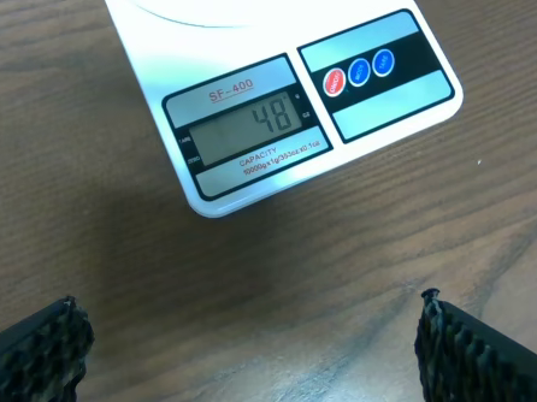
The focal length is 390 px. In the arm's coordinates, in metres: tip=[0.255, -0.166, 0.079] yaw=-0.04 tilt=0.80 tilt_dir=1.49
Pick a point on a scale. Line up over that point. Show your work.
Scale: at (290, 64)
Where the gripper would land: (243, 324)
Error right in the image ≈ 0.022 m
Error up in the image ≈ 0.125 m
Image right, in the arm's axes = (cos(yaw), sin(yaw)) = (cos(-0.04), sin(-0.04)) = (0.999, -0.040)
Image up, in the arm's axes = (-sin(yaw), cos(yaw)) = (0.040, 0.999)
Move = error right × image right + error up × image up = 0.022 × (0.999, -0.040) + 0.125 × (0.040, 0.999) = (0.027, 0.124) m
Target = tip + move = (0.255, -0.166) + (0.027, 0.124) = (0.282, -0.042) m
Distance to move = √(0.027² + 0.124²) = 0.127 m
Lined up to begin with (within 0.02 m)? 0.127 ≥ 0.02, so no
